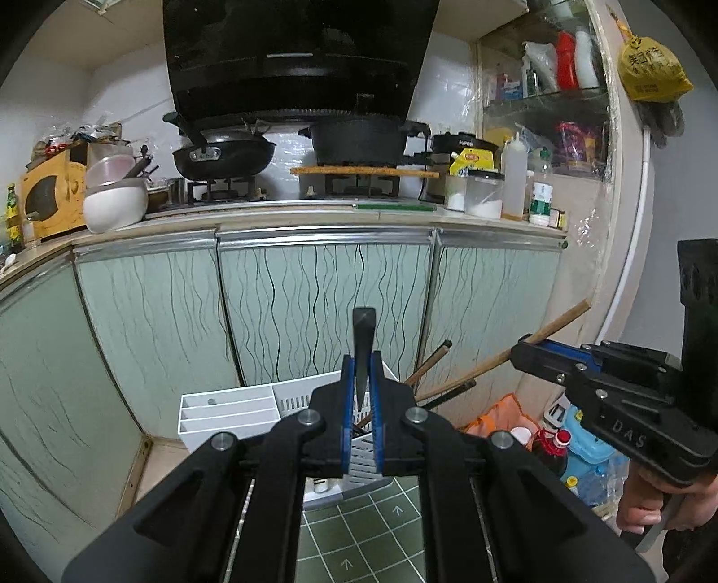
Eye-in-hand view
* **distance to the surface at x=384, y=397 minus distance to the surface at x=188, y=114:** -63.4 centimetres
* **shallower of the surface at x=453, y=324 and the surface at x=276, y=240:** the surface at x=276, y=240
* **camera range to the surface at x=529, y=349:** 14.4 centimetres
